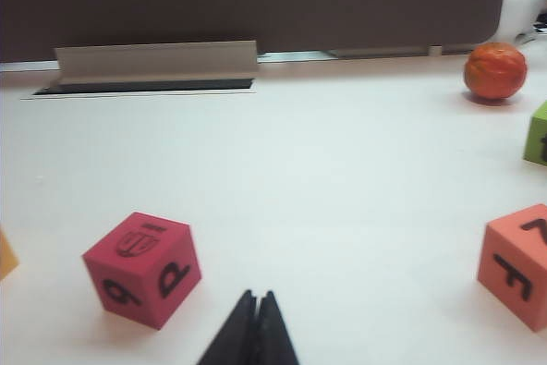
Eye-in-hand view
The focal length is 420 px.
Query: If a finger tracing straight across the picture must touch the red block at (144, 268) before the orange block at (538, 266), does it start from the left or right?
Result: Left
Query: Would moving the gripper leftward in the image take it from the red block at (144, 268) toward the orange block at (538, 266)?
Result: No
